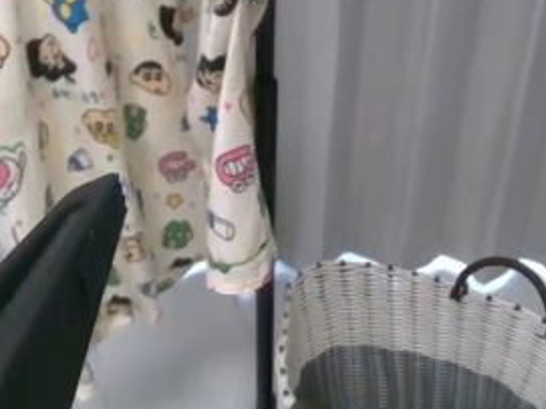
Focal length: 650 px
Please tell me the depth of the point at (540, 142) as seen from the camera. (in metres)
1.473 metres.
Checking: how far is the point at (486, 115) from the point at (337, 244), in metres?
0.464 metres.
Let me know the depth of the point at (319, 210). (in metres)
1.522 metres.
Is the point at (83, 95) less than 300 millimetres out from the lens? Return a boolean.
False
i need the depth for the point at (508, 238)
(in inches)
64.5 inches.
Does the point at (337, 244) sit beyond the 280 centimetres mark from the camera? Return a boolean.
False
